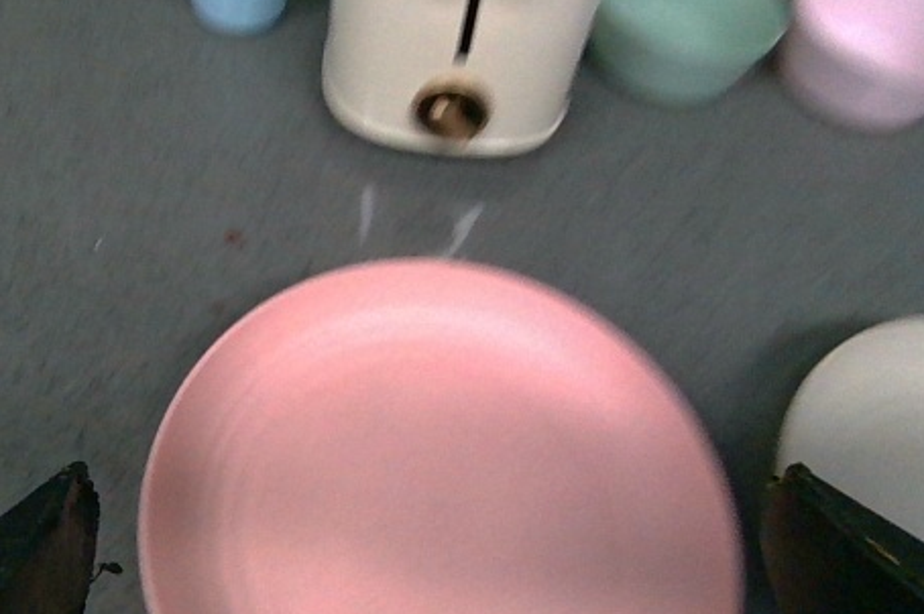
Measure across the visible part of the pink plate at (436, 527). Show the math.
True span ~ 22.3 cm
Edges: (139, 529), (735, 529)
Span in pixels = 735 - 139 = 596 px
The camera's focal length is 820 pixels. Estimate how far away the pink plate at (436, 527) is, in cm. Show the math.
Distance = focal length * true span / span in pixels = 820 * 22.3 / 596 = 30.7 cm
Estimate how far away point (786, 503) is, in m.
0.095
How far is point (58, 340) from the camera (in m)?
0.366
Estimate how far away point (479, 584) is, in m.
0.314
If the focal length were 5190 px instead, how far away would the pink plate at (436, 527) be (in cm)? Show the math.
Distance = focal length * true span / span in pixels = 5190 * 22.3 / 596 = 194.2 cm
